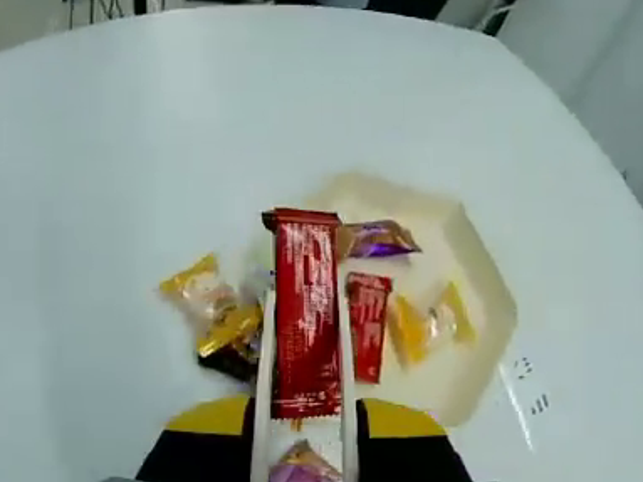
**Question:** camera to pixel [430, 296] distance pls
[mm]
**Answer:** Roughly 279 millimeters.

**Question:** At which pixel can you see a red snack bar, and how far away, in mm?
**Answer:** [306, 314], 143 millimeters

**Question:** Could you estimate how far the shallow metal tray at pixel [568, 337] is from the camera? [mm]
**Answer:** I can't find the shallow metal tray in this picture.

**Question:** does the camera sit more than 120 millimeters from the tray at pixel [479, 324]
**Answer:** yes

